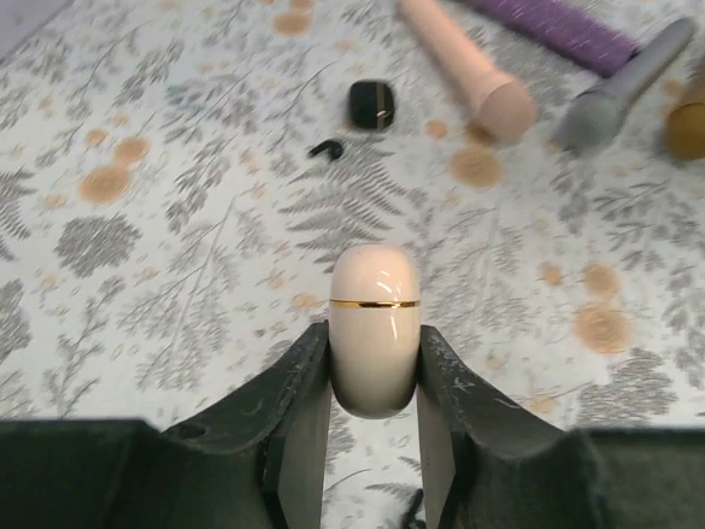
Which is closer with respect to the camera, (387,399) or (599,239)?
(387,399)

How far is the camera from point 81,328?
37.5cm

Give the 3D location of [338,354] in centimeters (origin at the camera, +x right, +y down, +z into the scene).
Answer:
(-0.3, 2.1, 12.1)

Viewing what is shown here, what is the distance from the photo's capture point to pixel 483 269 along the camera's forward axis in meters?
0.398

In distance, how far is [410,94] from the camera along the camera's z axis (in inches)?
19.70

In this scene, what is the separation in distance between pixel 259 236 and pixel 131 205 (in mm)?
111

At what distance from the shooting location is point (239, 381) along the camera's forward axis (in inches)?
13.89

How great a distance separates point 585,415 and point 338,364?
11.03 inches

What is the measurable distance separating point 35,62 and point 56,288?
27.1 centimetres

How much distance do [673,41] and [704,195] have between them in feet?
0.587

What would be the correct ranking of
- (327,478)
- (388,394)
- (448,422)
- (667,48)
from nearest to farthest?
(448,422)
(388,394)
(327,478)
(667,48)

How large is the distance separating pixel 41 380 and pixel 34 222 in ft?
0.451

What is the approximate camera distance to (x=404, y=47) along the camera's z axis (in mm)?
539

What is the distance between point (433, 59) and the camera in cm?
52.8

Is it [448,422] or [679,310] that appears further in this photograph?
[679,310]

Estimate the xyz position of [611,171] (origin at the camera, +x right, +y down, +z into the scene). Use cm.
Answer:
(23.2, -8.3, 45.0)

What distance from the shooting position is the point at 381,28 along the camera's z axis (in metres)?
0.556

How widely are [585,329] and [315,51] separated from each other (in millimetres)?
376

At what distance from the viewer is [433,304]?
382mm

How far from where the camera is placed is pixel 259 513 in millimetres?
62

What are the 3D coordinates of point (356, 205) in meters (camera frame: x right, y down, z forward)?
(0.004, -0.049, 0.430)

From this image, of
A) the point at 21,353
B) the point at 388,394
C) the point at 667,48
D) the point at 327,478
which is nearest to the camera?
the point at 388,394

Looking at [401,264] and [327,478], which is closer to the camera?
[401,264]
